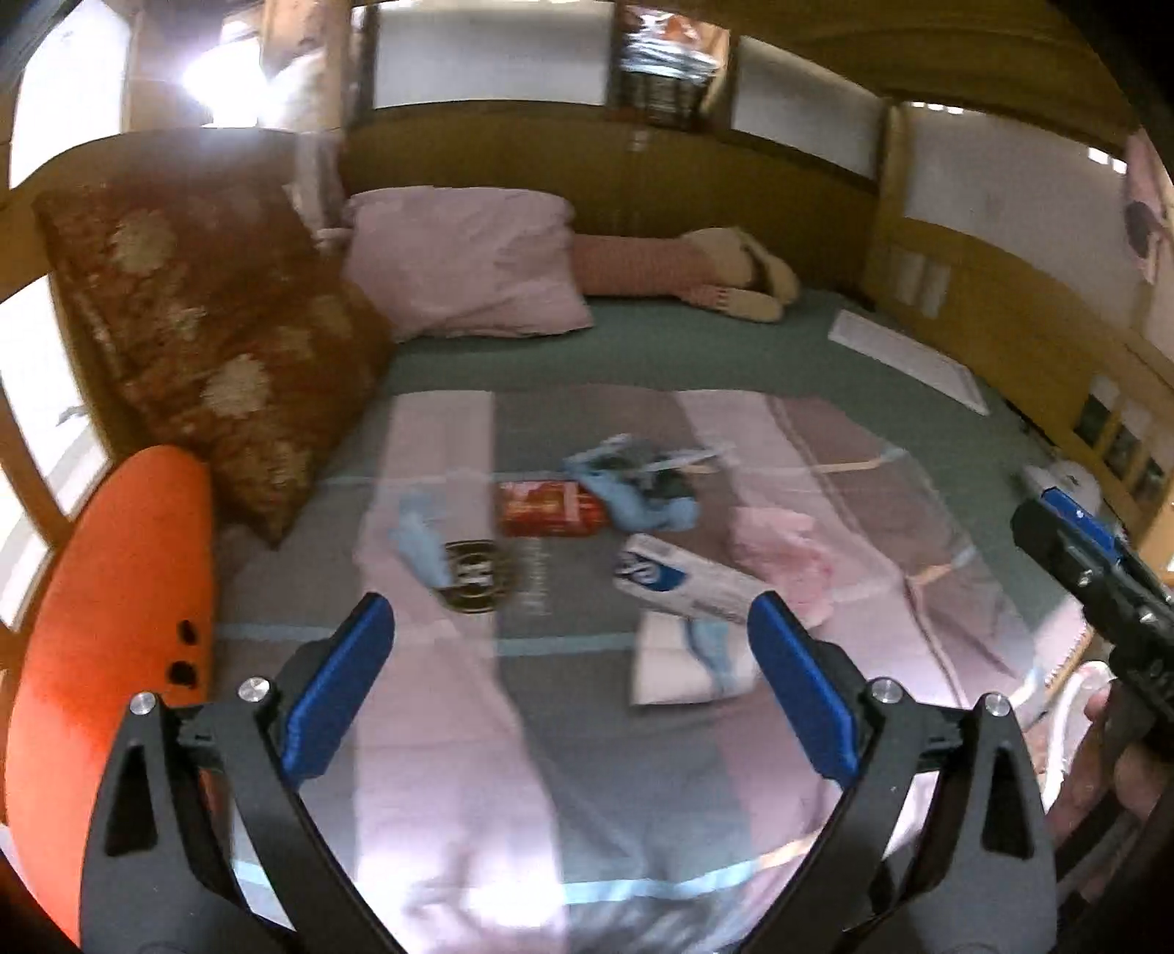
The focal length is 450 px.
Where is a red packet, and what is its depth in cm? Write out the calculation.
Pixel: (551, 507)
Edges: (494, 509), (605, 507)
Apparent size = √((605 − 494)² + (509 − 507)²) = 111 px
Physical size ≈ 10.5 cm
Distance = focal length × physical size / apparent size = 450 × 10.5 / 111 = 42.6 cm
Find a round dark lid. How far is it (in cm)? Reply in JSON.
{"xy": [472, 576], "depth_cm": 38.0}
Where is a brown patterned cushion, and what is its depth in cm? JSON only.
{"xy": [213, 346], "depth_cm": 33.4}
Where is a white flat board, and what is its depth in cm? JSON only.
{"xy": [905, 359], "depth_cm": 95.2}
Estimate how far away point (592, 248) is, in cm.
97.2
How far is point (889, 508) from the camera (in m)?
0.48
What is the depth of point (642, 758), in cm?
26.3
